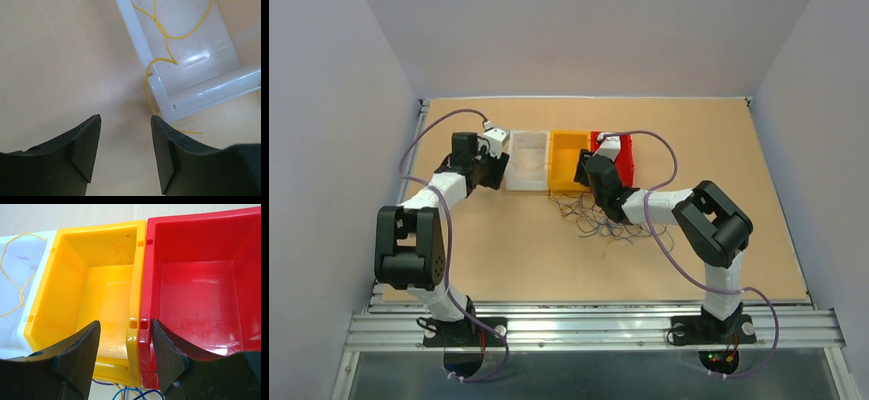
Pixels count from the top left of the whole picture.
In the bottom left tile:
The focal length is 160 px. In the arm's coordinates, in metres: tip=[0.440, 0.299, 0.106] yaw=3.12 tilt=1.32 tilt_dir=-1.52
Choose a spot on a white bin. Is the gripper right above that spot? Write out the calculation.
White bin: pixel (10, 277)
Where the gripper would land: (125, 324)
Offset right in the image ≈ -0.229 m
Offset up in the image ≈ 0.117 m
Image right, in the arm's axes = (cos(yaw), sin(yaw)) = (cos(3.12), sin(3.12)) = (-1.000, 0.022)
Image up, in the arm's axes = (-sin(yaw), cos(yaw)) = (-0.022, -1.000)
Move = offset right × image right + offset up × image up = -0.229 × (-1.000, 0.022) + 0.117 × (-0.022, -1.000) = (0.226, -0.122) m
Target = tip + move = (0.440, 0.299) + (0.226, -0.122) = (0.666, 0.177) m
Length of the move = √(0.226² + (-0.122)²) = 0.257 m
Lined up (within 0.02 m)? 0.257 ≥ 0.02, so no
